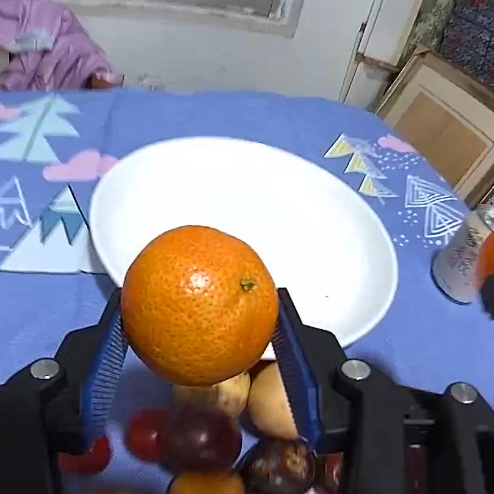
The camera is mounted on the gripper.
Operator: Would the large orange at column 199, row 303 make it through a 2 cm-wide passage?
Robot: no
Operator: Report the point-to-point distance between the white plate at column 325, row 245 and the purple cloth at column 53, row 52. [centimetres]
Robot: 83.8 cm
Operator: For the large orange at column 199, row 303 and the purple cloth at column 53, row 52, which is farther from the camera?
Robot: the purple cloth
